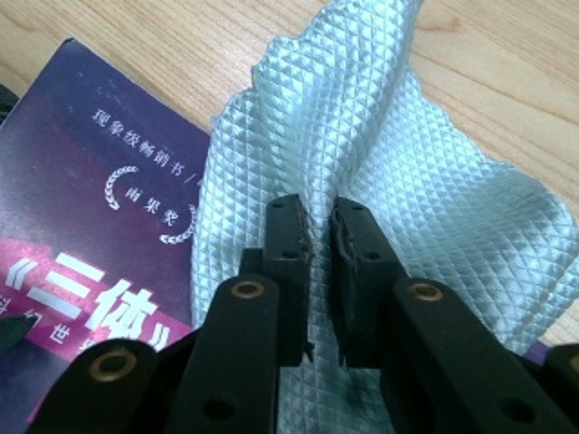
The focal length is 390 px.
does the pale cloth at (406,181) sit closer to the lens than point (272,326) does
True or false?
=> false
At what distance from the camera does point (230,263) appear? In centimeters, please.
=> about 9.5cm
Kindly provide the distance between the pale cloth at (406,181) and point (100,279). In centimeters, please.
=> about 9.0cm
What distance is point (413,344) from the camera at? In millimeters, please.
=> about 61mm
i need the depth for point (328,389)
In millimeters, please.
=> about 87mm
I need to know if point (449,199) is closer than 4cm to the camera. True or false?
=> false
